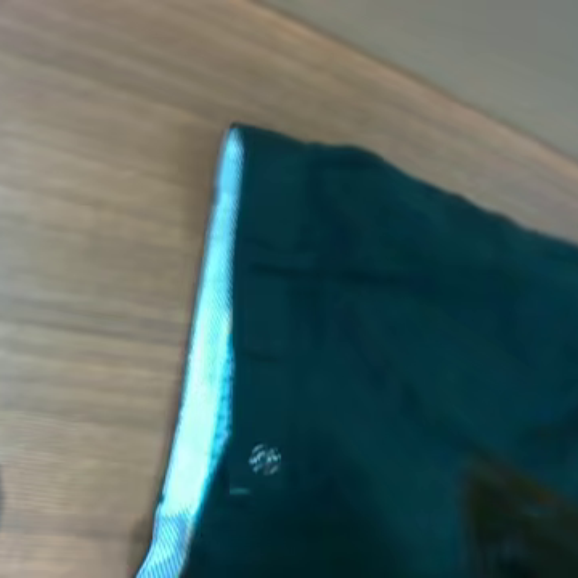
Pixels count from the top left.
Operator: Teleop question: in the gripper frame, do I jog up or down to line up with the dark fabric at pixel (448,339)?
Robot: Shift down.
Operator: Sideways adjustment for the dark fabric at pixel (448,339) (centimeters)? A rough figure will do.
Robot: 14 centimeters to the right or so.
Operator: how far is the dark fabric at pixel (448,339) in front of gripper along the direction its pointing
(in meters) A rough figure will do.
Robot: 0.22 meters in the pointing direction.
